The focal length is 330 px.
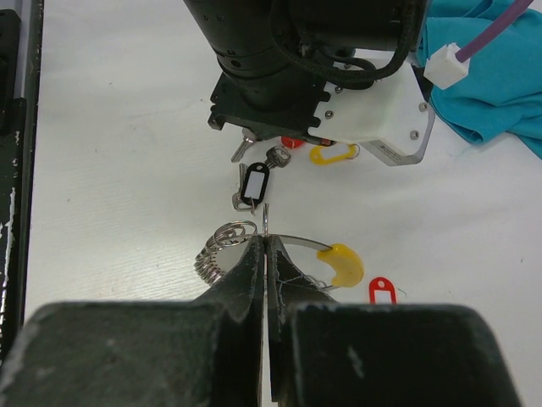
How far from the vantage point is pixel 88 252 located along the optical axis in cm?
28.6

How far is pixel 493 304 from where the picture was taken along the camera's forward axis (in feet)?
0.912

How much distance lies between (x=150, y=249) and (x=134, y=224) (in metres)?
0.030

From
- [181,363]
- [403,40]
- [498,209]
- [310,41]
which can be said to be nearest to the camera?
[181,363]

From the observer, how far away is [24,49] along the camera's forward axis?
0.392m

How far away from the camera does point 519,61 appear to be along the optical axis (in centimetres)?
34.7

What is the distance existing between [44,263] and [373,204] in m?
0.298

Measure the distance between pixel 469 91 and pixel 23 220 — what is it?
18.38 inches

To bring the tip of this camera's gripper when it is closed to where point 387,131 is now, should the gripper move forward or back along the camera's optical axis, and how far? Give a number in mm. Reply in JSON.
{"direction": "forward", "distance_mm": 41}

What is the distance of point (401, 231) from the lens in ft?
0.999

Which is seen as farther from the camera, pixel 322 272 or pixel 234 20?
pixel 322 272

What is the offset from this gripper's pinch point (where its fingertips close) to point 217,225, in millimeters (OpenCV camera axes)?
(-47, 2, 152)

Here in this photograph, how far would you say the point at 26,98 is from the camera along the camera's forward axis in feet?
1.179

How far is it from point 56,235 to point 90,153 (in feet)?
0.293

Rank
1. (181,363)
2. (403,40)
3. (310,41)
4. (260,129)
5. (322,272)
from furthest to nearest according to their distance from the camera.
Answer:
(322,272)
(260,129)
(310,41)
(403,40)
(181,363)

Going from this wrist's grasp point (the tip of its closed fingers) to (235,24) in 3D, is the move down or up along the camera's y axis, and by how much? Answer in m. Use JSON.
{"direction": "up", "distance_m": 0.102}

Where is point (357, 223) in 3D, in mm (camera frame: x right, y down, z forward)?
(81, 17, 307)

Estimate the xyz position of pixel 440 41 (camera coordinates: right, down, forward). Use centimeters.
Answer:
(18.2, -17.4, 35.1)

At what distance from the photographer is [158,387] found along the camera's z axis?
0.030 metres

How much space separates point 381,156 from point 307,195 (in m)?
0.110

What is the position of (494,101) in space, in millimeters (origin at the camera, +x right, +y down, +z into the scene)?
(243, -112, 354)

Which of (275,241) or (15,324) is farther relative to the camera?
(15,324)

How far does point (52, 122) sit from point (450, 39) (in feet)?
1.419

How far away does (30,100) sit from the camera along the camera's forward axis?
14.14 inches

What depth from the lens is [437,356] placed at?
3.2 cm

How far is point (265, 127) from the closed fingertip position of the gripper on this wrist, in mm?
108

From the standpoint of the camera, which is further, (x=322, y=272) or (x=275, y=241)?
(x=322, y=272)
